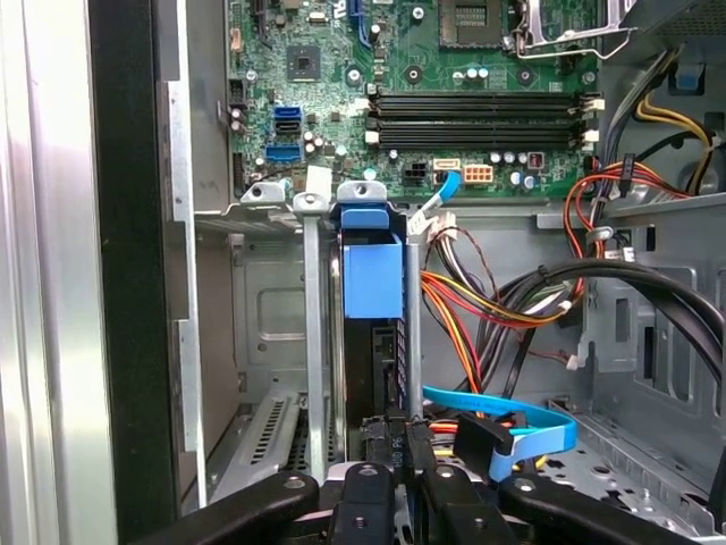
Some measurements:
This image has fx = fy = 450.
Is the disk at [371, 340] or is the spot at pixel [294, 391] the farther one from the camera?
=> spot at pixel [294, 391]
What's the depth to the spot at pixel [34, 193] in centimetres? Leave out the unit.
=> 30.0
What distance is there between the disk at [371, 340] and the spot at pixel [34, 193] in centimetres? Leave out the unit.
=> 27.5
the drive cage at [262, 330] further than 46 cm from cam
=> no
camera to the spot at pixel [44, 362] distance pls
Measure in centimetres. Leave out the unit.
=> 30.7
